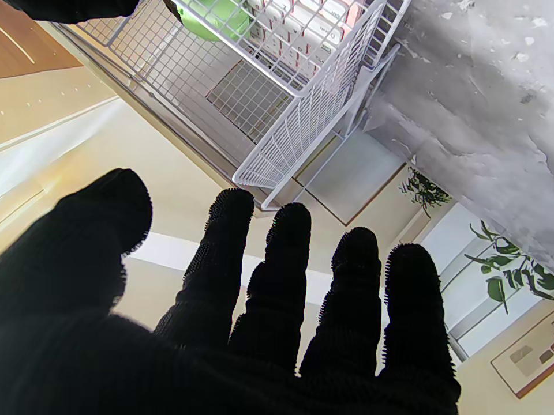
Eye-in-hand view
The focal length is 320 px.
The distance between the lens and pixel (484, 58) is 21.5 cm.
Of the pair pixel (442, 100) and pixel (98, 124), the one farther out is pixel (98, 124).
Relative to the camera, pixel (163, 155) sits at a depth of 57.5 cm.
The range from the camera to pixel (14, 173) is 60.2 cm.
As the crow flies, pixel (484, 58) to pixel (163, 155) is 49.9 cm.
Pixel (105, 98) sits 61.9 cm from the camera.
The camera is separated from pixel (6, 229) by 58.1 cm.
